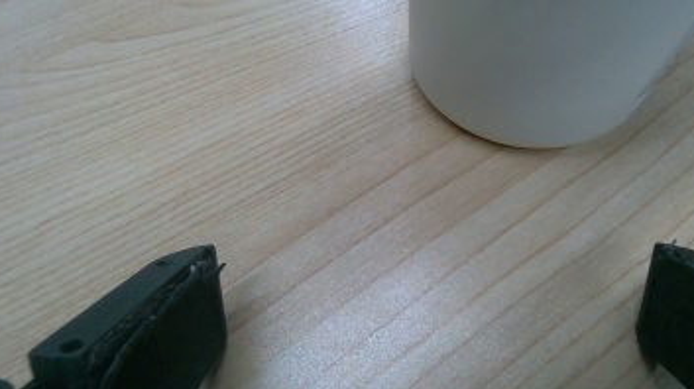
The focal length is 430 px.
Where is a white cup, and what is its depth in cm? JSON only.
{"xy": [537, 71], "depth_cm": 9.8}
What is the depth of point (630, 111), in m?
0.119
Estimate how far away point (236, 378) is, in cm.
10.1
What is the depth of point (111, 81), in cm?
13.5
